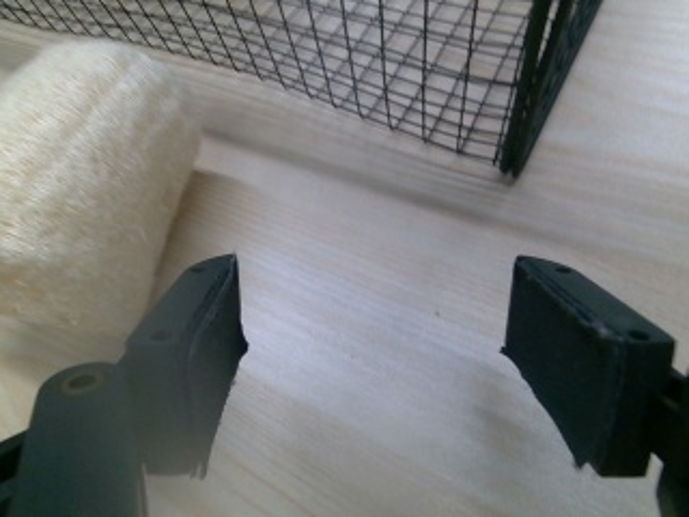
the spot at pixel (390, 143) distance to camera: 17.6 centimeters
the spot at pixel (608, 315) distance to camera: 7.3 centimeters
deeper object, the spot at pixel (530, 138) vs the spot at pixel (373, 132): The spot at pixel (373, 132)
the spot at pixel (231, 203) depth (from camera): 17.4 centimeters
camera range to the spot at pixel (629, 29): 18.5 centimeters
